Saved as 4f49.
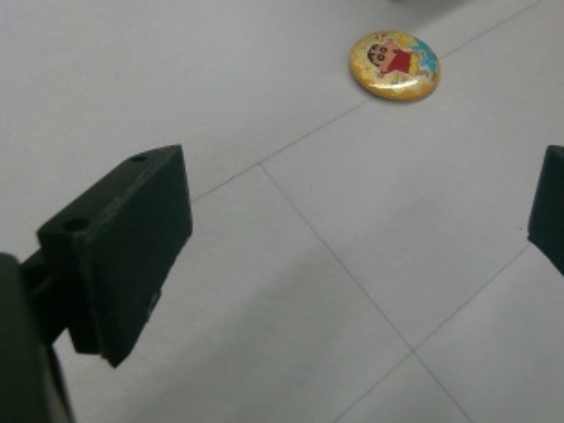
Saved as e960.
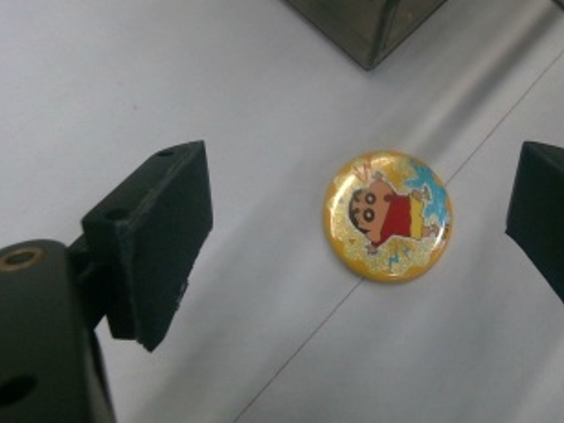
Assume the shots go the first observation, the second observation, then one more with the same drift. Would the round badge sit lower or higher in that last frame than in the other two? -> Lower
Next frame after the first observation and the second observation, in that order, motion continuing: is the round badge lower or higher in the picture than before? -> Lower
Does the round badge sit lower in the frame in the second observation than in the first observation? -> Yes
